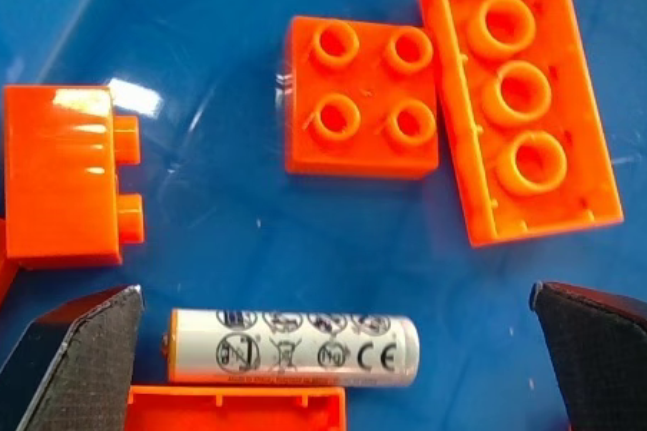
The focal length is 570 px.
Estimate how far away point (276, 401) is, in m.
0.106
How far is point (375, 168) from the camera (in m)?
0.121
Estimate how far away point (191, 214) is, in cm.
12.2
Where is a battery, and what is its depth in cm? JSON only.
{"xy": [241, 347], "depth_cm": 10.4}
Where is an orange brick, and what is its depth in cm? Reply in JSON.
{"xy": [527, 142], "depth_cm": 11.8}
